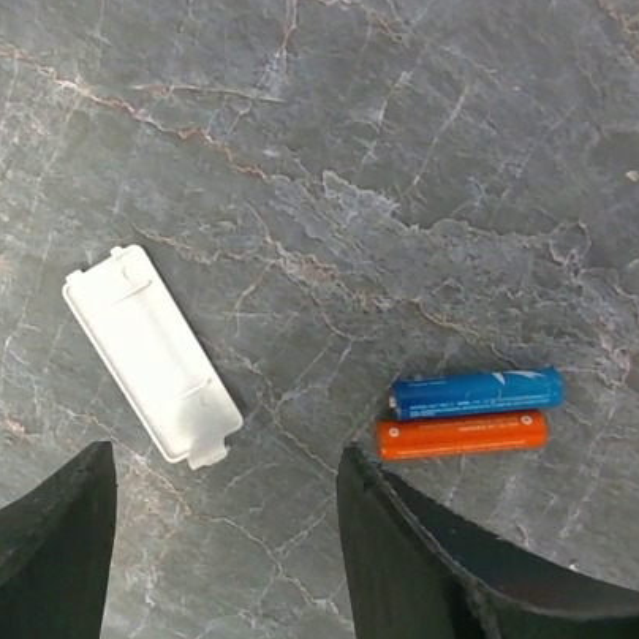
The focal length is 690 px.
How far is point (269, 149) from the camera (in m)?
0.169
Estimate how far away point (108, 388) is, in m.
0.183
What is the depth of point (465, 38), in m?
0.162
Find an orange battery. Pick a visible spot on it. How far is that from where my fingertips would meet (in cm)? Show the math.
Where the fingertips would meet: pixel (226, 454), depth ≈ 15.0 cm
Orange battery: pixel (416, 438), depth ≈ 17.6 cm
Forward = object depth - fingertip depth = 17.6 - 15.0 = 2.6 cm
Right of the fingertips ≈ 4.9 cm
Down from the fingertips ≈ -0.1 cm
Straight-line distance = √(forward² + right² + down²) = √(2.6² + 4.9² + (-0.1)²) = 5.5 cm
